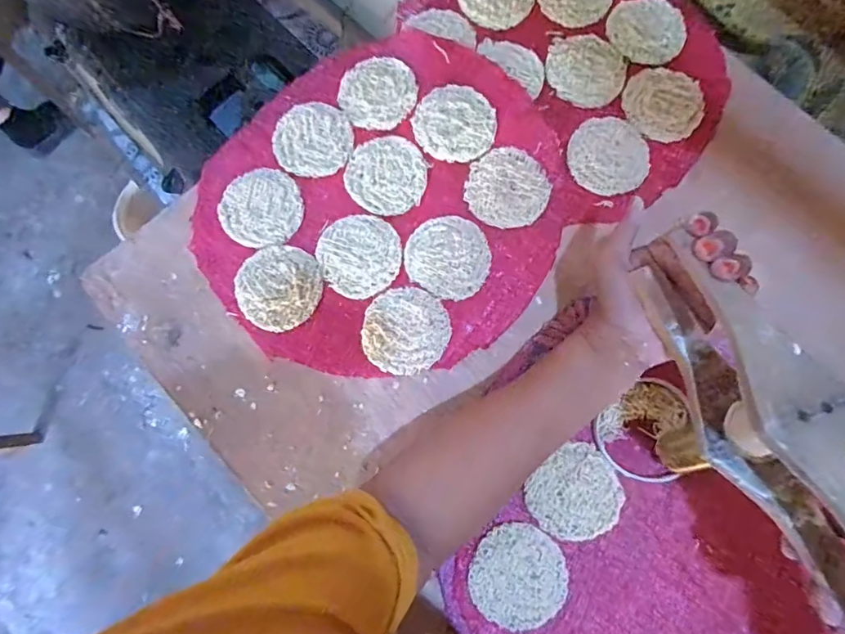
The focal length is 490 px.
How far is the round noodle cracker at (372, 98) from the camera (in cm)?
50.2
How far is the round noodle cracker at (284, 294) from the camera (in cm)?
46.4
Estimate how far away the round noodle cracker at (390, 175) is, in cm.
48.8
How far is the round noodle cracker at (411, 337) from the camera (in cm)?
45.5
